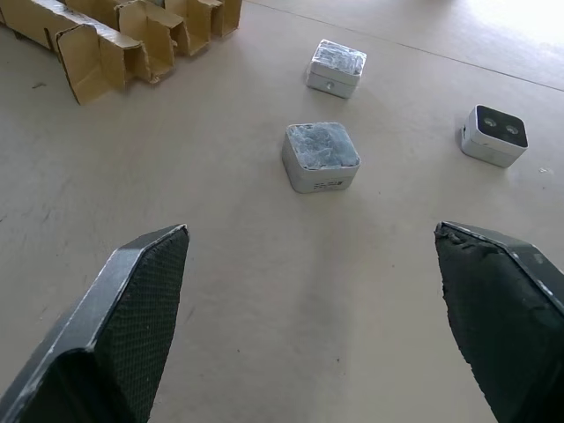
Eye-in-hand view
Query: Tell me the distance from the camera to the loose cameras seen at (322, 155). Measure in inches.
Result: Estimated at 8.2 inches.
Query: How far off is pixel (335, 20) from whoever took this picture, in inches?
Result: Roughly 14.4 inches.
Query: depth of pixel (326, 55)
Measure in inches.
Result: I'd estimate 11.0 inches.
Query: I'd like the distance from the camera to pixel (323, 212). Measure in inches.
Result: It's roughly 8.2 inches from the lens.
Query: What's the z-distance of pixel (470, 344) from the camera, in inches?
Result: That's 3.1 inches.
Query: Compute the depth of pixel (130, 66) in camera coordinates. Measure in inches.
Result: Roughly 9.2 inches.
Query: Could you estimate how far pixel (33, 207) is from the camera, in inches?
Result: 6.8 inches from the camera.
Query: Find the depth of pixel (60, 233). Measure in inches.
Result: The depth is 6.6 inches.
